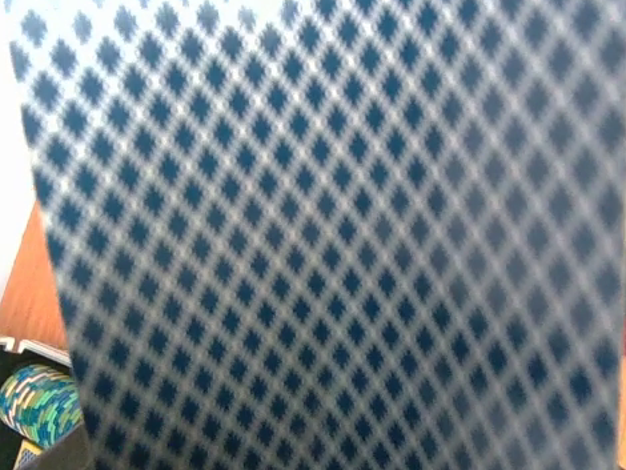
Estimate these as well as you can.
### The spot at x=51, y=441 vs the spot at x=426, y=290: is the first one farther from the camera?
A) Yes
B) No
A) Yes

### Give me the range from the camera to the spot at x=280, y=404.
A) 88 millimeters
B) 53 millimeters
B) 53 millimeters

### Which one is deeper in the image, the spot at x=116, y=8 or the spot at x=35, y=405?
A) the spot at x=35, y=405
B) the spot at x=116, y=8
A) the spot at x=35, y=405

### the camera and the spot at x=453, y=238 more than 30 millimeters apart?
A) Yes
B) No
A) Yes

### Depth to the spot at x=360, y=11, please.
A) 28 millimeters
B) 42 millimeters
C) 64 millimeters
B) 42 millimeters

